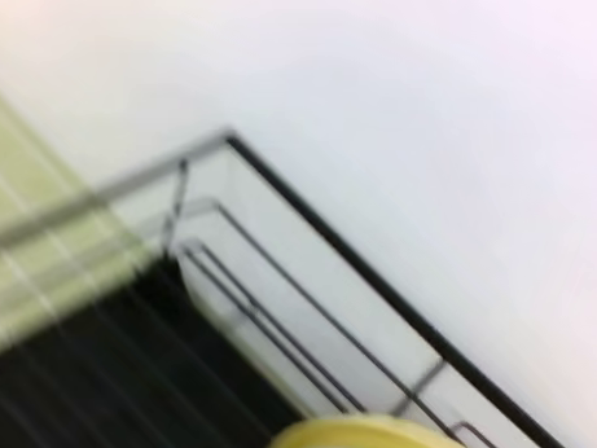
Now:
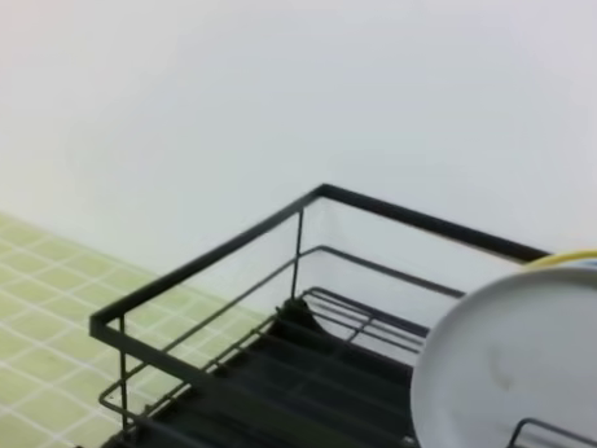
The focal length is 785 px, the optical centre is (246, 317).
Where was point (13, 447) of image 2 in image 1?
out of view
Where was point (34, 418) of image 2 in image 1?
out of view
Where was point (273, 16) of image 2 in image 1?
out of view
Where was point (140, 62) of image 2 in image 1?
out of view
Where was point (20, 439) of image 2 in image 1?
out of view
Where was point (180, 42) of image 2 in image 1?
out of view
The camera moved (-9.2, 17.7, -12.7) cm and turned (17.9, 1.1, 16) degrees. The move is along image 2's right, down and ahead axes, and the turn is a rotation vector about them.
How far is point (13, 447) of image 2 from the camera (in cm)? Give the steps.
In image 1: out of view, so can't triangulate
Depth by eye ≈ 53.4 cm
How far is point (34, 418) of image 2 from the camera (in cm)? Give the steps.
In image 1: out of view, so can't triangulate
Depth by eye ≈ 56.5 cm
